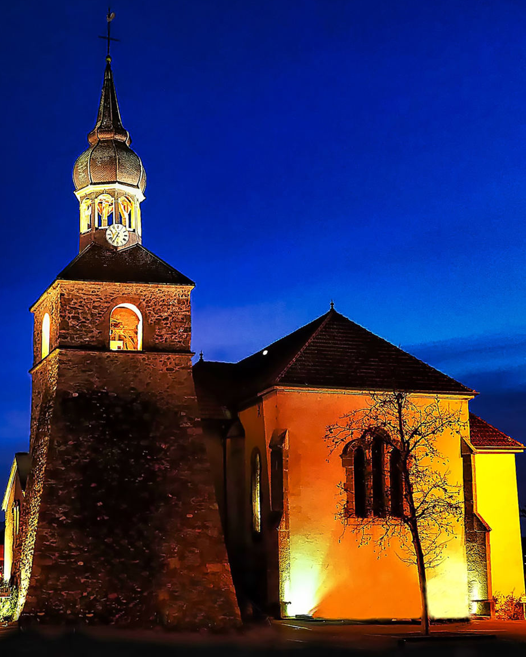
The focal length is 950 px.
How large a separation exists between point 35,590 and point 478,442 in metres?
18.8

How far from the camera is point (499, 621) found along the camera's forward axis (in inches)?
1365

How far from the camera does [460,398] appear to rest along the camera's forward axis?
35.9 metres

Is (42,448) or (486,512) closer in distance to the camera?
(42,448)

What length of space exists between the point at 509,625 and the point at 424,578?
5.89 meters

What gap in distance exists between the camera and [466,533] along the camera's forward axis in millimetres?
34763

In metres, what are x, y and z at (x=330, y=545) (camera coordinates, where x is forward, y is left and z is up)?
(32.88, -2.35, -7.53)

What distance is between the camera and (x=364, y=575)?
3307cm

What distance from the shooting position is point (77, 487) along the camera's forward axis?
1204 inches

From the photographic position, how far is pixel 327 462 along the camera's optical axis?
33569 mm

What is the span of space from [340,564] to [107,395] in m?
9.90

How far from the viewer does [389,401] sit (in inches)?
1292

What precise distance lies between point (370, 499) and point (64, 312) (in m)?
12.6

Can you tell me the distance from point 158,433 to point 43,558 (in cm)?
566

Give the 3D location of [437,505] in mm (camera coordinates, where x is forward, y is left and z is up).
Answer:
(33355, -6128, -6207)

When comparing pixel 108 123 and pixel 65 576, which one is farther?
pixel 108 123

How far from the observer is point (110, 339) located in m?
34.0

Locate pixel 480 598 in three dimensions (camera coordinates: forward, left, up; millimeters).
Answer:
(34828, -7976, -9908)

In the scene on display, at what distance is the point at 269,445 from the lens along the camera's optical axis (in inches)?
1319

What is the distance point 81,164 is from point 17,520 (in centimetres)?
1333
